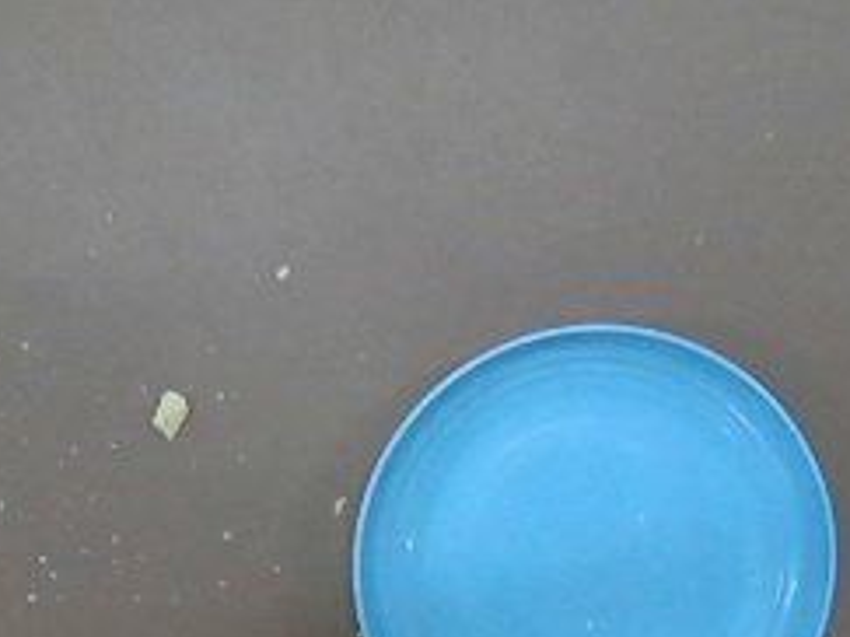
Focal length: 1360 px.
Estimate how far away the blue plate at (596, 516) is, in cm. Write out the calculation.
Physical span ≈ 19.8 cm
Opposite edges: (355, 563), (834, 563)
Span in pixels = 834 - 355 = 479 px
Distance = focal length · physical span / span in pixels = 1360 · 19.8 / 479 = 56.2 cm
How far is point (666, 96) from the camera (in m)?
0.550
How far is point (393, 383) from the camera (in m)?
0.569
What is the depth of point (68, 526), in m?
0.580
